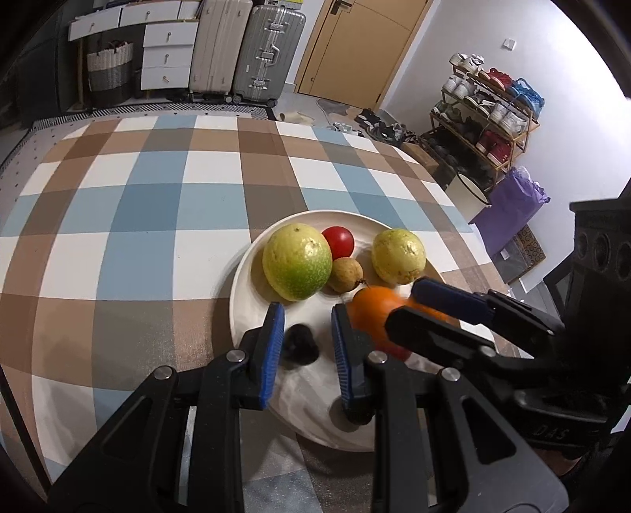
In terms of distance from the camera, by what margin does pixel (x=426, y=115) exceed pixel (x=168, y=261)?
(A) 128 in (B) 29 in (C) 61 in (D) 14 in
(C) 61 in
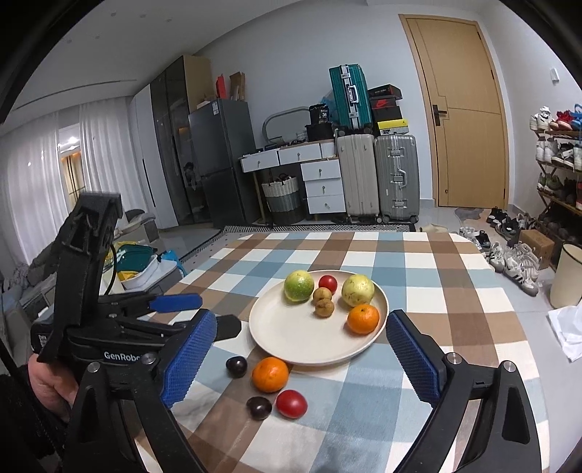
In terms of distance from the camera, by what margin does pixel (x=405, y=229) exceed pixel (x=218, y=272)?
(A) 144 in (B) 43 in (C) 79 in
(B) 43 in
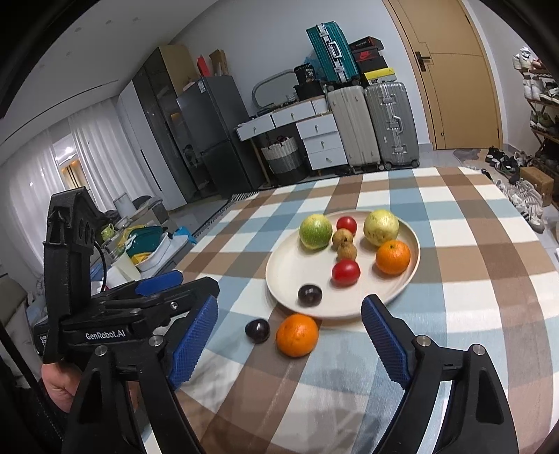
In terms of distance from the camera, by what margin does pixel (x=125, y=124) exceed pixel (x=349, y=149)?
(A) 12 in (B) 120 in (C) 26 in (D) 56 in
(C) 26 in
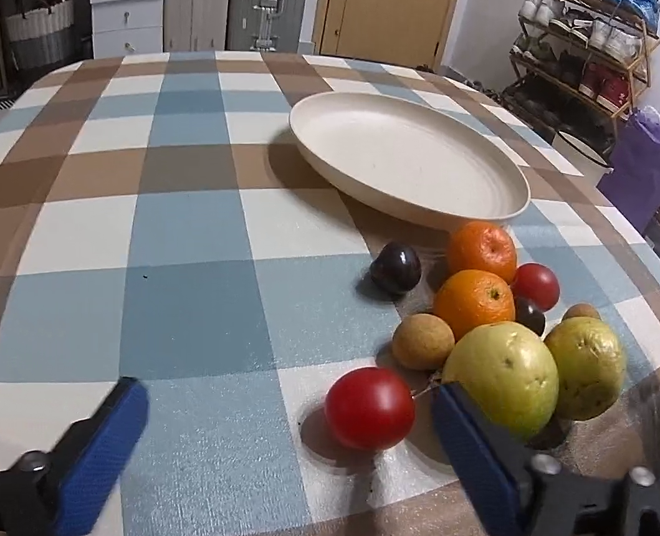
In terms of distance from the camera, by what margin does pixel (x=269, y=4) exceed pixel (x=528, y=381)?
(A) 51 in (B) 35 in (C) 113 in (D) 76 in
(A) 51 in
